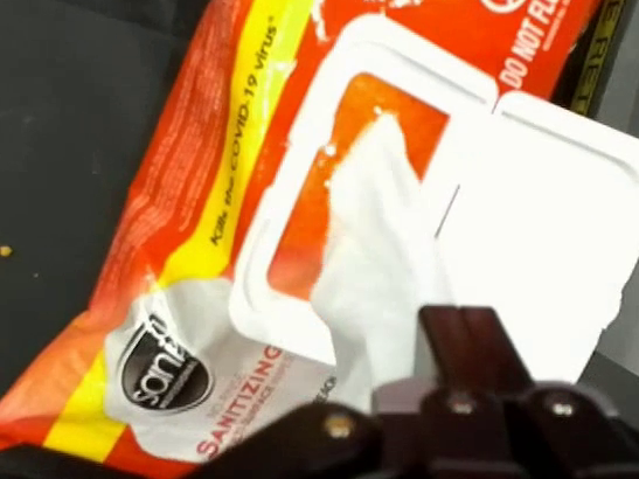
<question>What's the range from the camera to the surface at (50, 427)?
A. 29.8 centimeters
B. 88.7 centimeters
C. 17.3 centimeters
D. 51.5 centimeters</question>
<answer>A</answer>
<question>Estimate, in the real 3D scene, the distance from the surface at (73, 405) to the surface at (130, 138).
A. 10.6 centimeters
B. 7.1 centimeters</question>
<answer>A</answer>
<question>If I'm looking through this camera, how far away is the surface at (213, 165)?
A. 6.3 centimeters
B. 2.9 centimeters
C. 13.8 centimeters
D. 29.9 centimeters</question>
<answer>D</answer>
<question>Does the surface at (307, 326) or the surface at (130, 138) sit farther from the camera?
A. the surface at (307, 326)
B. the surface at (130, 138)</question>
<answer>B</answer>
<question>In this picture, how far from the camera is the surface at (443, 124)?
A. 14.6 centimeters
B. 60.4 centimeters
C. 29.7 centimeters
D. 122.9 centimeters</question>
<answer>C</answer>
